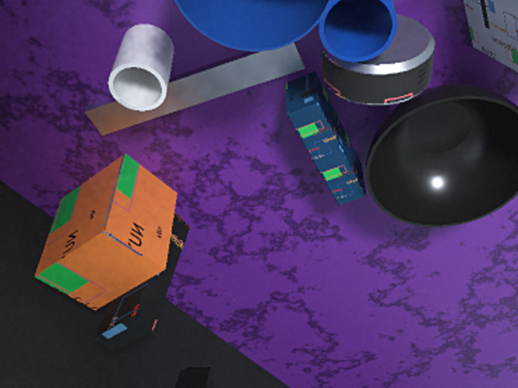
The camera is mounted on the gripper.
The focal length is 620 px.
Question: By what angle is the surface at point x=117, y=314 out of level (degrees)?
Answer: 80 deg.

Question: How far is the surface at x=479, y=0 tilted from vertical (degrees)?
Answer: 24 deg.

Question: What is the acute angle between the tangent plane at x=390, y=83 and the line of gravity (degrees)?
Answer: 84 deg.

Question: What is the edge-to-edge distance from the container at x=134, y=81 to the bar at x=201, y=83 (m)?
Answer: 0.011 m.

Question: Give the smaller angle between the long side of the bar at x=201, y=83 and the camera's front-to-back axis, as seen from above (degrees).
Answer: 66 deg.

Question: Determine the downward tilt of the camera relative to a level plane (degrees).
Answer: 46 deg.

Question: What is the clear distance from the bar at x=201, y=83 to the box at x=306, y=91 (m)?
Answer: 0.010 m.

